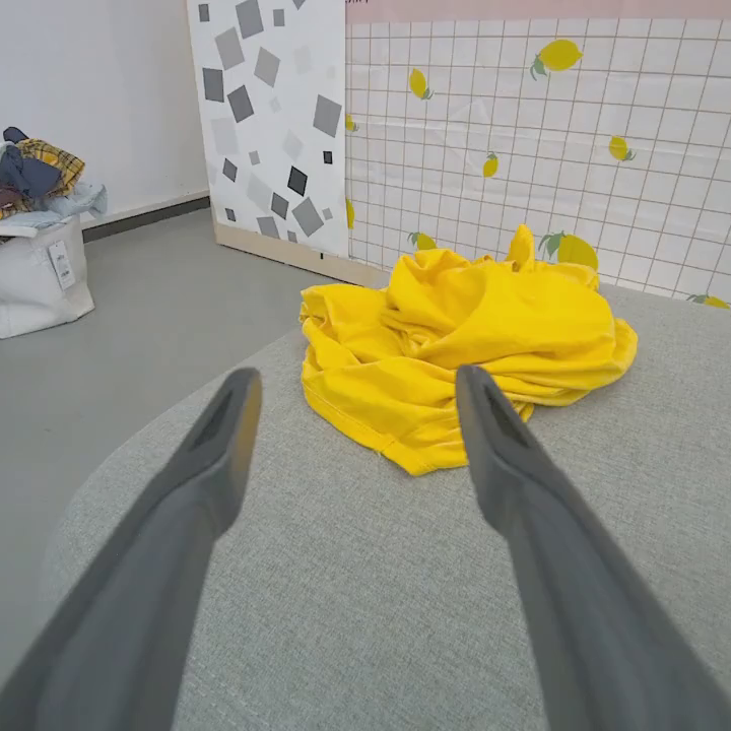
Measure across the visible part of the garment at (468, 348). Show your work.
Actual size ≈ 21.8 cm
Opposite edges: (308, 403), (605, 302)
Apparent size = √((605 − 308)² + (403 − 302)²) = 314 px
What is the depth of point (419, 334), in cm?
34.2
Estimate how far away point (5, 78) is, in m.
1.401
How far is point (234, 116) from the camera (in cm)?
137.3
